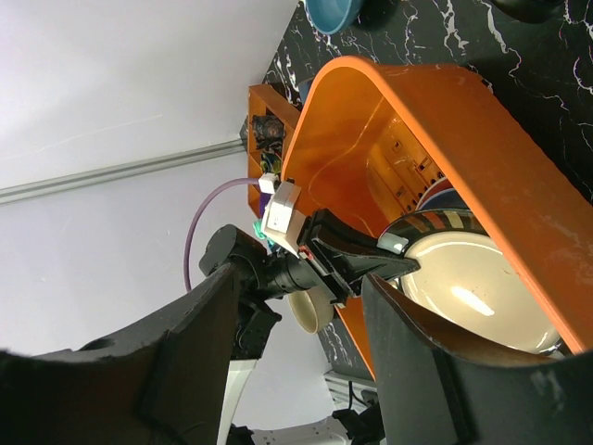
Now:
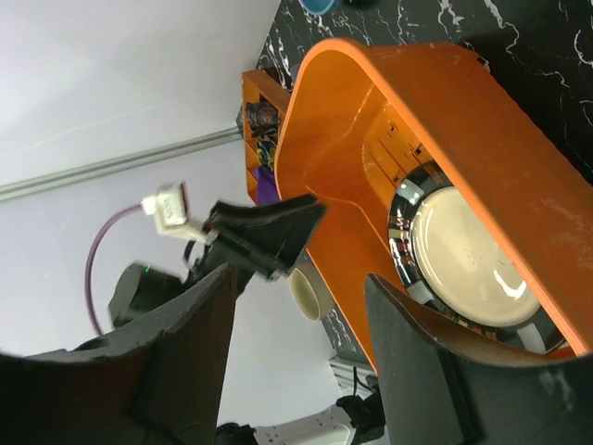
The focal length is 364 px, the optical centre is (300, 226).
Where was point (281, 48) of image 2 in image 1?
[288, 65]
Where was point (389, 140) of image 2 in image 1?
[393, 155]
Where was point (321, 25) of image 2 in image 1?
[329, 44]
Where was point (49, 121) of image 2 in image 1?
[58, 126]
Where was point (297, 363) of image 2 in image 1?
[292, 377]
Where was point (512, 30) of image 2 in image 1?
[515, 55]
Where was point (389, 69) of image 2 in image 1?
[400, 87]
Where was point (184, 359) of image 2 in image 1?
on the gripper
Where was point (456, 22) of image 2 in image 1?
[461, 46]
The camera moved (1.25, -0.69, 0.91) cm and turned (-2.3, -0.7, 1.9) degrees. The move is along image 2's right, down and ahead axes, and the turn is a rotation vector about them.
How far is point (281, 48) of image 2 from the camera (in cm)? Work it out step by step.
Same point in image 1: (288, 65)
Lens distortion: small
With the camera's turn undone = (288, 65) rotated by (2.3, 0.7, -1.9) degrees = (287, 48)
Parallax in x = 287 - 281 = 6 px, too small to triangulate
Depth by eye: about 70.6 cm
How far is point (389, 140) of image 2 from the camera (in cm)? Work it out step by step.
Same point in image 1: (393, 155)
Lens distortion: small
With the camera's turn undone = (393, 155) rotated by (2.3, 0.7, -1.9) degrees = (396, 136)
Parallax in x = 396 - 389 = 7 px, too small to triangulate
Depth by eye: about 49.7 cm
